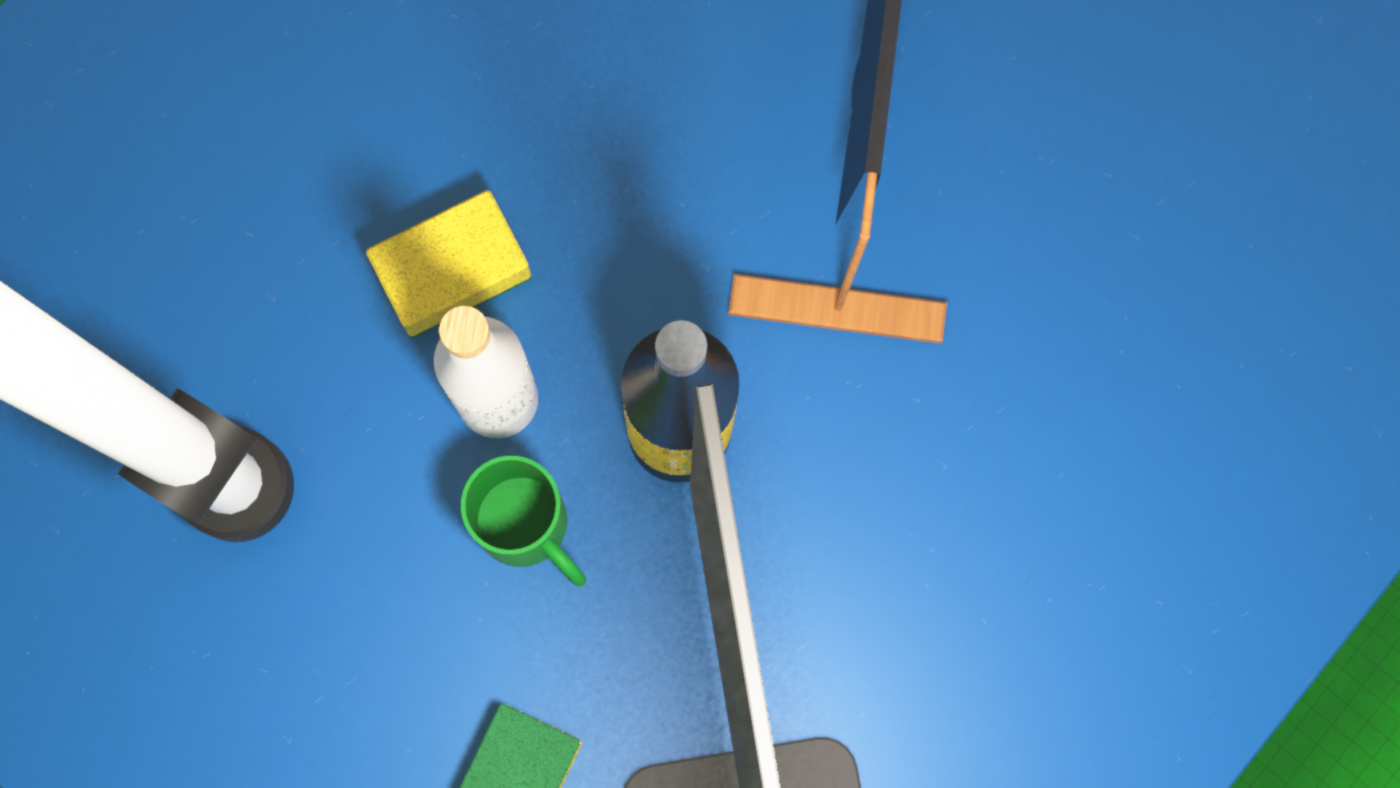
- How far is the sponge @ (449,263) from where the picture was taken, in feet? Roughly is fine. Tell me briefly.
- Its depth is about 5 feet.
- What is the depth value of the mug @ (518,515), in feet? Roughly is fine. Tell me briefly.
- It's roughly 5 feet from the lens.
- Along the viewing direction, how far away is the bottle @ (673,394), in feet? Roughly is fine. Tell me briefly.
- Looks like 4 feet.
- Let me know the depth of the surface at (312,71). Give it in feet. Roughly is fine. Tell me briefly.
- 5 feet from the camera.
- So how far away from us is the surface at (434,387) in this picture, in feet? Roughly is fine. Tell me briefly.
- About 5 feet.
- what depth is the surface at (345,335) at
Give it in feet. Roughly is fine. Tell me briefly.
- About 5 feet from the camera.
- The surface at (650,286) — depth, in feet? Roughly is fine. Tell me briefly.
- Looks like 5 feet.
